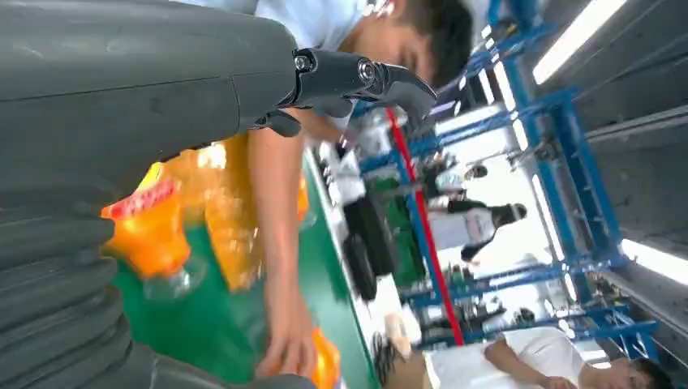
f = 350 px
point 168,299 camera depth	37.2 centimeters
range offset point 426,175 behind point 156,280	261.7 centimeters
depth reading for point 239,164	56.3 centimeters
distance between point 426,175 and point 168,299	274.7 centimeters
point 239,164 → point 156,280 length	25.3 centimeters
